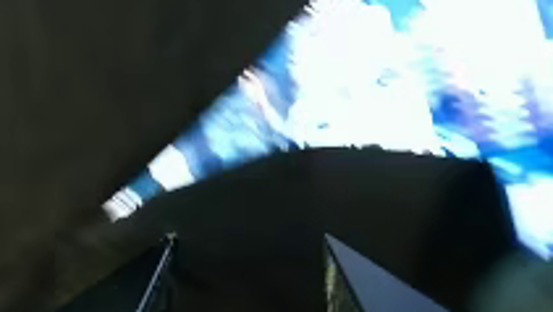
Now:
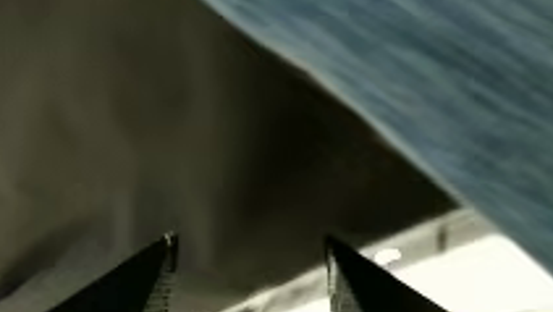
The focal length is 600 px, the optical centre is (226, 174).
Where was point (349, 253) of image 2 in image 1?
on the gripper
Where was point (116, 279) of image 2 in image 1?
on the gripper
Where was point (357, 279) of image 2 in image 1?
on the gripper
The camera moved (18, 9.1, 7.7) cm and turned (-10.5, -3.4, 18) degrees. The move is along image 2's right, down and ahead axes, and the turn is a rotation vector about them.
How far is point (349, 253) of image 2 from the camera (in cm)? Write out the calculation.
Match in image 1: it moves with the camera, so can't triangulate
Estimated depth ~ 15.2 cm
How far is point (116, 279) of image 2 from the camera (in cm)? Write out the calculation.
Match in image 1: it moves with the camera, so can't triangulate
Estimated depth ~ 13.3 cm
